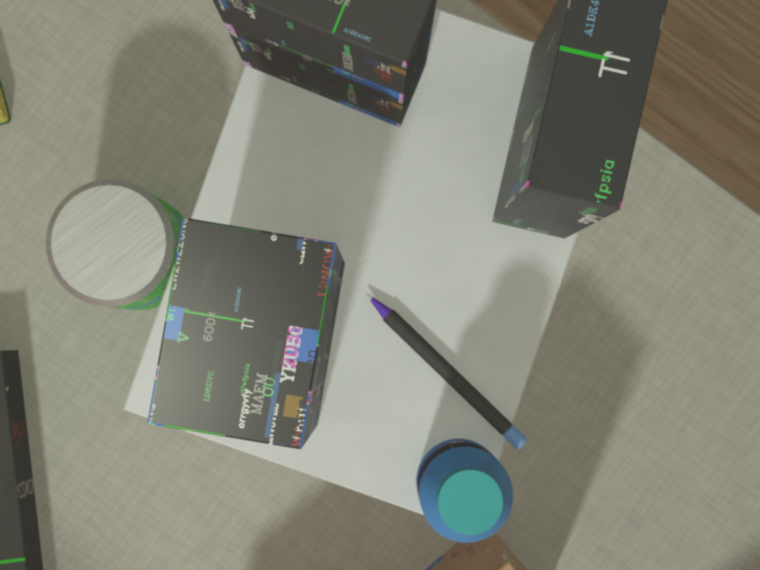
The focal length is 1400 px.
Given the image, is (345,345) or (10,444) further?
(10,444)

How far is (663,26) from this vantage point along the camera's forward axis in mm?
1674

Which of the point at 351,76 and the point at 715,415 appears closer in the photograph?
the point at 351,76

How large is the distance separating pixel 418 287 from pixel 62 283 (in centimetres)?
21.2

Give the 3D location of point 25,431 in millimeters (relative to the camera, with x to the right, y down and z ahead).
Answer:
(-229, 95, 906)

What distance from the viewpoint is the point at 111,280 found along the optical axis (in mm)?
805

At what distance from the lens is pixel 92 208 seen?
31.76 inches

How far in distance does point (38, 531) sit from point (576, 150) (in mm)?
497

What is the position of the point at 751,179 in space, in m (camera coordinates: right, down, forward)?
(0.441, -0.126, 1.667)

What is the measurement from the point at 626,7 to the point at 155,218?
0.333 meters

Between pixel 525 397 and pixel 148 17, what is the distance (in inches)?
13.81

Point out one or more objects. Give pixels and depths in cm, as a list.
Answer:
- pen (450,374): 73.9 cm
- can (113,244): 80.6 cm

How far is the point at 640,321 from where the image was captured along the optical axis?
0.915 meters

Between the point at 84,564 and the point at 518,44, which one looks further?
the point at 84,564

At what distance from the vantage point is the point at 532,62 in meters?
0.719

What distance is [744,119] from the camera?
1670 millimetres

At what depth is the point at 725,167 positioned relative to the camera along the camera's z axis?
1.668m

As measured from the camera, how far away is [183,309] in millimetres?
585
